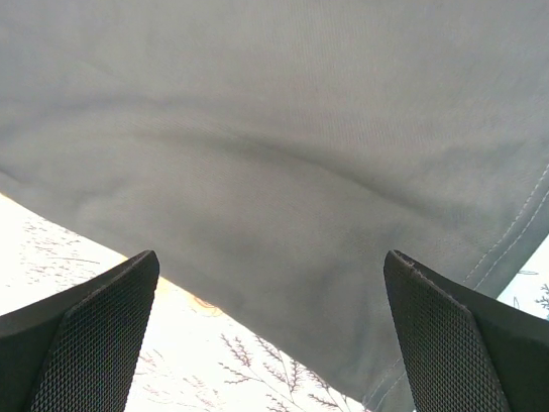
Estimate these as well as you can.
Q1. Can you tell how far the spot at (354, 321) is from the camera? (in m)
A1. 0.211 m

Q2. Which is the more distant of the spot at (518, 358) and the spot at (211, 3)?
A2. the spot at (211, 3)

Q3. How much extra distance from the camera does the spot at (172, 290) have compared with the spot at (462, 87)? (in m)
A3. 0.049 m

Q4. How far back from the lens is the spot at (297, 70)? (in m)
A4. 0.198 m

